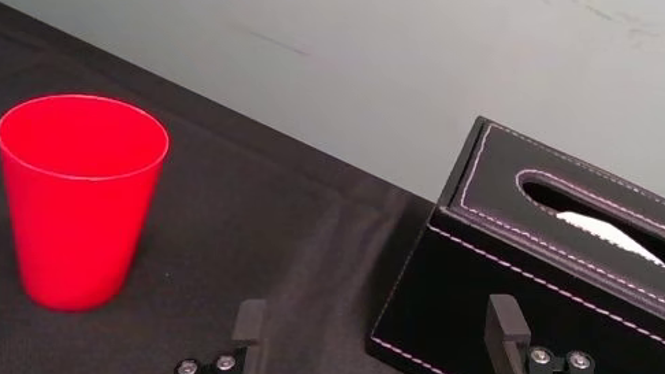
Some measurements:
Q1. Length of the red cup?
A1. ~9.5 cm.

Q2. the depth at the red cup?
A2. ~20.1 cm.

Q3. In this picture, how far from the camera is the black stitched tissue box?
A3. ~21.7 cm.

